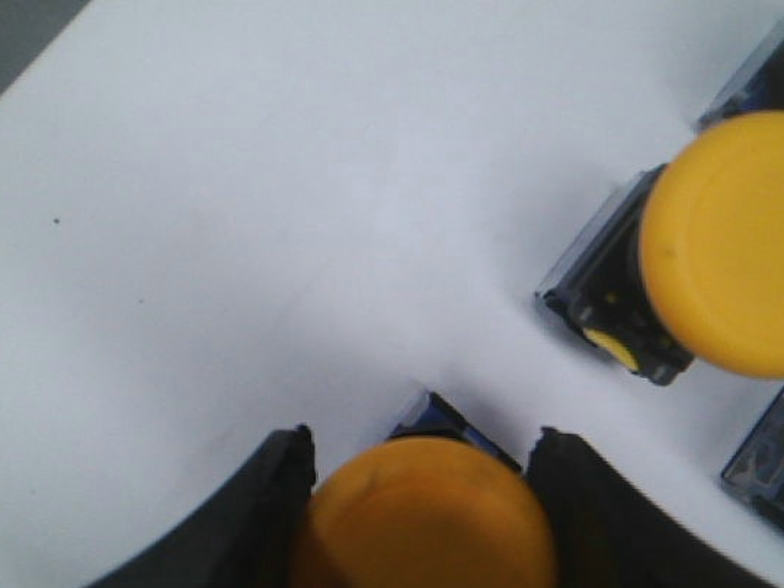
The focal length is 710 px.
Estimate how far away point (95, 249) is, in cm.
17.2
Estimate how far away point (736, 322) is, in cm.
10.1
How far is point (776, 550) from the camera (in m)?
0.18
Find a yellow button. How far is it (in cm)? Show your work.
Location: (762, 243)
Opposite edges: (763, 114), (763, 376)
Span in the image = 376 − 114 = 262 px
True span ≈ 3.7 cm
Depth = focal length × true span ÷ span in the image = 710 × 3.7 ÷ 262 = 10.0 cm
